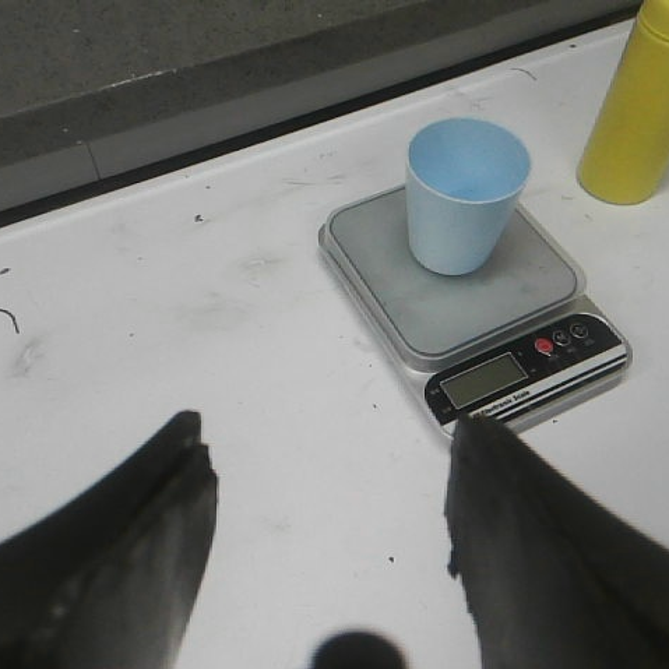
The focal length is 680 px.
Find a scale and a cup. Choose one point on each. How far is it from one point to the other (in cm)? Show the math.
Scale: pixel (503, 341), depth: about 44.8 cm
Cup: pixel (467, 164), depth: about 44.2 cm
Offset in the image plane: about 11.7 cm
Depth offset = 44.8 - 44.2 = 0.6 cm
Distance = sqrt(offset in the image plane^2 + depth offset^2) = sqrt(11.7^2 + 0.6^2) = 11.7 cm
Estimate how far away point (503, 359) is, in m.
0.442
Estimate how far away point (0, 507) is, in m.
0.402
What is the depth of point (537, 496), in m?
0.088
